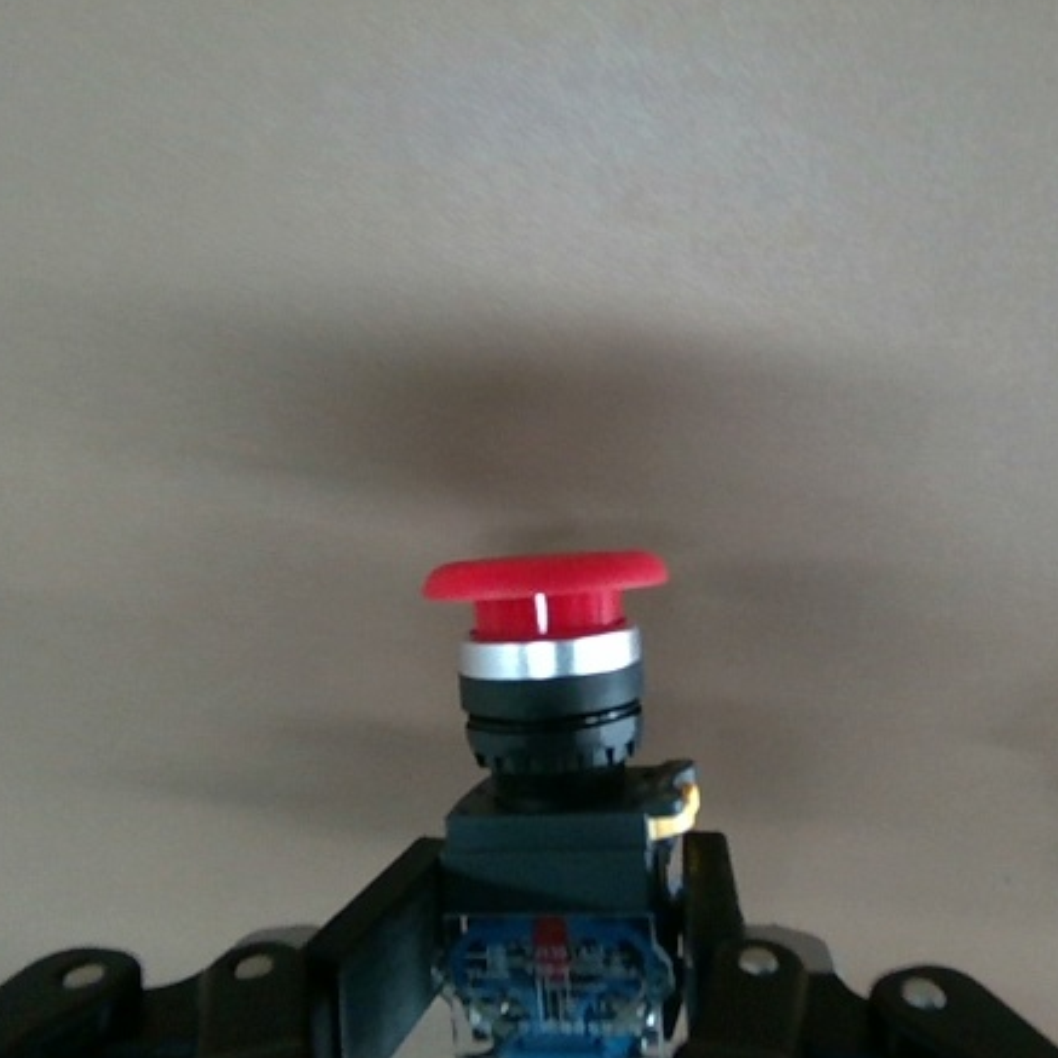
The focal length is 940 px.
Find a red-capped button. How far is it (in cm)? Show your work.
Pixel: (531, 596)
Edges: (544, 554), (548, 636)
Apparent size = √((548 - 544)² + (636 - 554)²) = 82 px
Actual size ≈ 1.3 cm
Distance from the camera = focal length × actual size / apparent size = 940 × 1.3 / 82 = 14.9 cm
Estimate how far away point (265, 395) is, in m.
0.191
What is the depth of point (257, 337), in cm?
18.8
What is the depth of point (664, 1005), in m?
0.139
